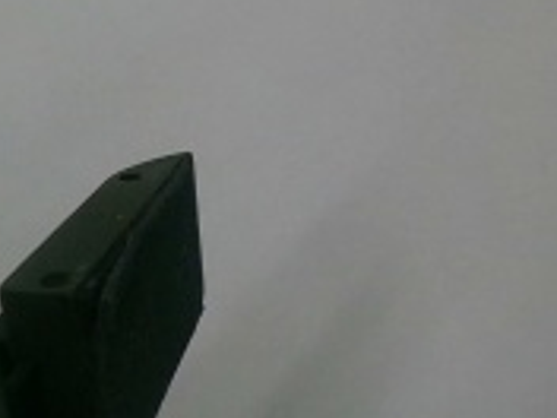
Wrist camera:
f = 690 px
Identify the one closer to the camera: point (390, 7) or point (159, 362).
Pretty sure it's point (159, 362).
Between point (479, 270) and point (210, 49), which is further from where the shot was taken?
Looks like point (210, 49).
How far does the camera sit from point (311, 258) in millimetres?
180 millimetres or so.
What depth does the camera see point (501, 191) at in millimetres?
Roughly 194 millimetres.
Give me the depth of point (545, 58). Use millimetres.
Estimated at 222 millimetres.
